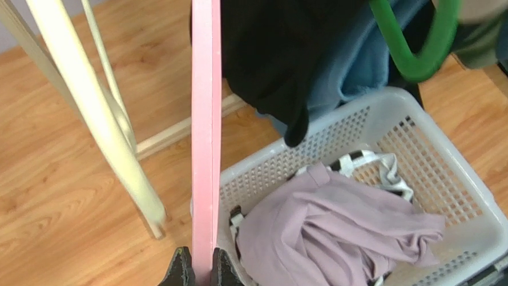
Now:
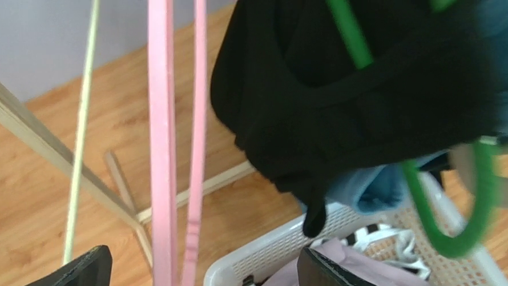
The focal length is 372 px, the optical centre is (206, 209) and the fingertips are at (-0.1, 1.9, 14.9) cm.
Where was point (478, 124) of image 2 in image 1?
out of view
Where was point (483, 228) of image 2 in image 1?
[444, 46]
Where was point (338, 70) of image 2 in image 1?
out of view
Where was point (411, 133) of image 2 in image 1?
out of view
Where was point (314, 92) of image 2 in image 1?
out of view
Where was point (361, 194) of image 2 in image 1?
[344, 77]
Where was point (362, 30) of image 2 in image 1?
out of view
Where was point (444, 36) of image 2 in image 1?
out of view
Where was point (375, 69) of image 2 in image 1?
out of view
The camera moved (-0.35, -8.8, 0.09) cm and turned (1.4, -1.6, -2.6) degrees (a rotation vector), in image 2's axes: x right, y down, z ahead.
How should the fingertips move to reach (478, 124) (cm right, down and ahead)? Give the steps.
Same point in image 1: out of view, so can't triangulate
Estimated depth ≈ 15.9 cm
Right of the camera ≈ 11.8 cm
Down from the camera ≈ -3.7 cm
From the fingertips = (right, down, depth) - fingertips = (11.8, -3.7, 15.9) - (-0.1, 1.9, 14.9) = (11.9, -5.6, 1.0) cm
Between the fingers? no
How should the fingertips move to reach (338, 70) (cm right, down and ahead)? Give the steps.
Same point in image 1: out of view, so can't triangulate
Estimated depth ≈ 28.0 cm
Right of the camera = (x - centre x) × depth / focal length = (338 - 206) × 28.0 / 372 = 9.9 cm
Down from the camera = (y - centre y) × depth / focal length = (70 - 209) × 28.0 / 372 = -10.5 cm
From the fingertips = (right, down, depth) - fingertips = (9.9, -10.5, 28.0) - (-0.1, 1.9, 14.9) = (10.0, -12.4, 13.1) cm
Between the fingers? no
